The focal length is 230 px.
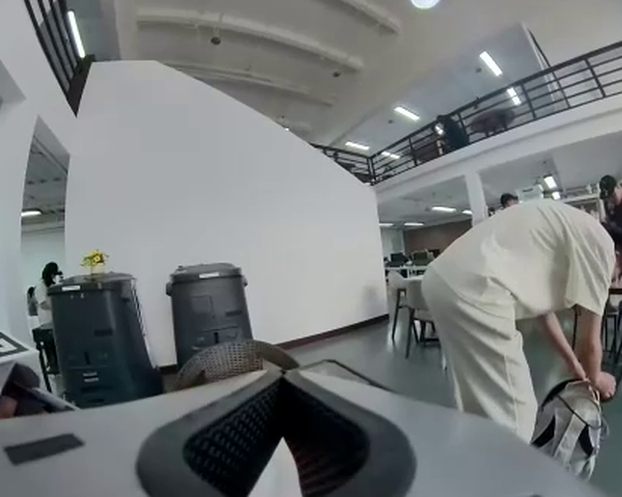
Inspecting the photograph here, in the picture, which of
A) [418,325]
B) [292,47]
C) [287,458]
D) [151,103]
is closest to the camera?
[287,458]

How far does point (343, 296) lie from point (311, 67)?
5.299 meters

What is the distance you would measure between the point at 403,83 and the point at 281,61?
2774 millimetres

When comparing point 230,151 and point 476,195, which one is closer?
point 230,151

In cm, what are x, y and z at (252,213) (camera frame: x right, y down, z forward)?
(-57.8, -35.2, 221.1)

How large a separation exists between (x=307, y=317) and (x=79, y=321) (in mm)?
2051

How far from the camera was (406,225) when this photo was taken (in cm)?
746.8

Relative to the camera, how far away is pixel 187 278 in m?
1.303

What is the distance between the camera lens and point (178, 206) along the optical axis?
1826 mm

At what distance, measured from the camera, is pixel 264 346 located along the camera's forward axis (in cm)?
93.9

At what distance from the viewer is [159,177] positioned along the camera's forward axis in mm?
1748

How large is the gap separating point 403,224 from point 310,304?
584.2cm

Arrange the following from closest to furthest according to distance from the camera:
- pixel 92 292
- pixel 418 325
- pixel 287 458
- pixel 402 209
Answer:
1. pixel 287 458
2. pixel 92 292
3. pixel 418 325
4. pixel 402 209

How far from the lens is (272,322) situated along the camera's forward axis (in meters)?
2.211

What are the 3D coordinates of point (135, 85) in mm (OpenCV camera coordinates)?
(-1745, -1713, 1644)

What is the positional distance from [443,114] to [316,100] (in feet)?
11.921

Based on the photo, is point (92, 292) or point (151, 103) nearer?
point (92, 292)

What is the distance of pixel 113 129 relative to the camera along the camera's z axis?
5.042 ft

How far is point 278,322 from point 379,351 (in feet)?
3.486

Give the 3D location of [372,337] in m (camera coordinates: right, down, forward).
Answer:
(0.729, 1.033, 2.535)

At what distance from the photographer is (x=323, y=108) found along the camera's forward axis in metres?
5.961

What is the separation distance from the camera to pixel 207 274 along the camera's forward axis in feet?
4.423

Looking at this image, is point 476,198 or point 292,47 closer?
point 476,198
